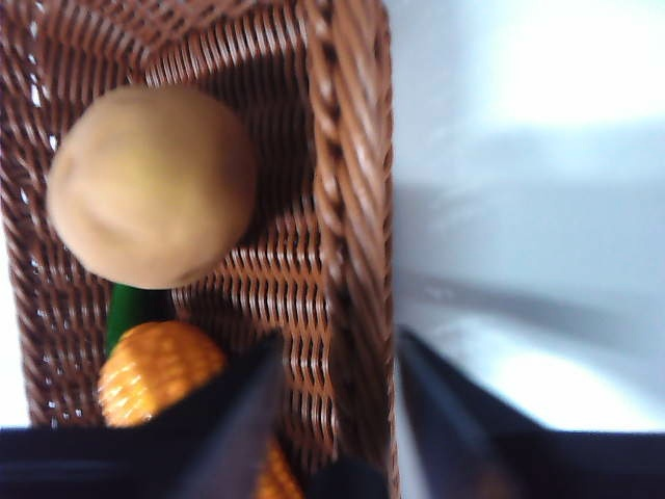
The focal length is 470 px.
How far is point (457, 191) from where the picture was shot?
0.165 meters

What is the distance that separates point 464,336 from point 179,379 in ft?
0.344

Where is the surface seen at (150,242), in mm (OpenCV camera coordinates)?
(-56, -2, 139)

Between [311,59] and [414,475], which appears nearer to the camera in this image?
[414,475]

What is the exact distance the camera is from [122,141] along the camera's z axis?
0.135 meters

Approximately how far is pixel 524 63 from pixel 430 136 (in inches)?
1.46

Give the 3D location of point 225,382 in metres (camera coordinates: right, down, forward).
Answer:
(-0.021, 0.024, 0.085)

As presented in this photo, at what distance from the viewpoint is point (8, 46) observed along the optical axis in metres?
0.186

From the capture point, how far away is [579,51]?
14.0 cm

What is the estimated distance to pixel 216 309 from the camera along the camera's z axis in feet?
0.680

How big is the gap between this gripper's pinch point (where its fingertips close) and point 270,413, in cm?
5.1

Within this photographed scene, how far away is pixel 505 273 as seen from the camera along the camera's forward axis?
6.28 inches

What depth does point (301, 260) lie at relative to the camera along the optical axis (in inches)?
6.98

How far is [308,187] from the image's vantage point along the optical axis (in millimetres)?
173

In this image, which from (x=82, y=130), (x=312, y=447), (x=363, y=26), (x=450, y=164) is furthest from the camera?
(x=312, y=447)

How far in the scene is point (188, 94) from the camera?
0.482 ft

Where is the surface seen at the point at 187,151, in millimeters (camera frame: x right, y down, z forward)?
(-45, -29, 138)

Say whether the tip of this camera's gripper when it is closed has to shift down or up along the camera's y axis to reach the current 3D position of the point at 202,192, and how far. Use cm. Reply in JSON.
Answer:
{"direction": "up", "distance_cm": 4.2}

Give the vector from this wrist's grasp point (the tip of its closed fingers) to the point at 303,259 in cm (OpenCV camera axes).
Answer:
(-1.4, -2.2, 4.3)

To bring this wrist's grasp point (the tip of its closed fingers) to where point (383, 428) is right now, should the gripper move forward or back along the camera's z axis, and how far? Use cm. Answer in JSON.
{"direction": "back", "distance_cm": 4.1}

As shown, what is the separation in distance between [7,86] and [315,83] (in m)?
0.154

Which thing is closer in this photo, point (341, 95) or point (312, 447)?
point (341, 95)

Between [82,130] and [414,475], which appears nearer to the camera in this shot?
[414,475]

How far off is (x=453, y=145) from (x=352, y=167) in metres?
0.070

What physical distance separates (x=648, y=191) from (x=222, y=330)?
165mm

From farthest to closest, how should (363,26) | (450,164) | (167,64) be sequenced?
(167,64), (450,164), (363,26)

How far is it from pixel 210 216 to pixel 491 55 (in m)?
0.104
